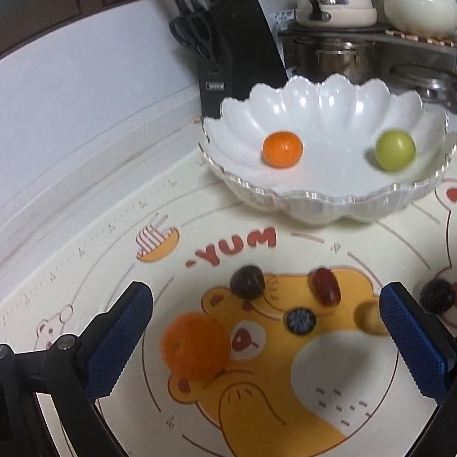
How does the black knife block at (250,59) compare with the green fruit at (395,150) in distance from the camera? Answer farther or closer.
farther
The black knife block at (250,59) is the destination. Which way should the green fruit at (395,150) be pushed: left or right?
left
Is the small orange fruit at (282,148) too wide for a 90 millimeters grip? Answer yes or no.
no
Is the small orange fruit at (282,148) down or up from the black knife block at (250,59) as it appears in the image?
down
